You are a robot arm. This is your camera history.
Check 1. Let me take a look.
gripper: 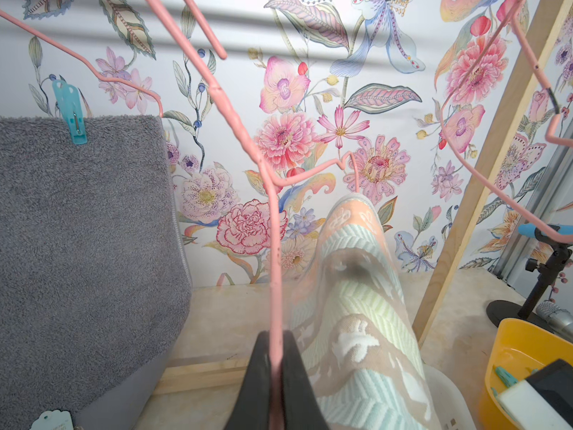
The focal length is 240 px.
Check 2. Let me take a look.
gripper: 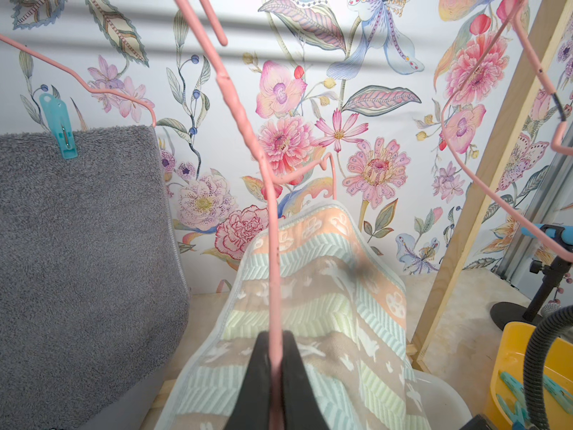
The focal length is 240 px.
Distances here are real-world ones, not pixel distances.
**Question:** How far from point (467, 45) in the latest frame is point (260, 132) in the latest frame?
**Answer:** 41.7 centimeters.

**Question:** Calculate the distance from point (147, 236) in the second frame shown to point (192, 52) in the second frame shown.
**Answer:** 27.7 centimeters.

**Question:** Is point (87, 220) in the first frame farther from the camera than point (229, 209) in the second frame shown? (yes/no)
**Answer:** No.

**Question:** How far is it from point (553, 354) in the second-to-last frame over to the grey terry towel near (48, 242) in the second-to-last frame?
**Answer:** 80.7 centimeters.

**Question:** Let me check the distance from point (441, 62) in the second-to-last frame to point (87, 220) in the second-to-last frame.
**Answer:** 63.3 centimeters.

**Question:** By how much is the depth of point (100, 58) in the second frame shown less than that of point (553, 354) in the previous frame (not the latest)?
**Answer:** 12.1 centimeters.

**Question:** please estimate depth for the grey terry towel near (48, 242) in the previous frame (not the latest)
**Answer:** 24.3 centimeters.

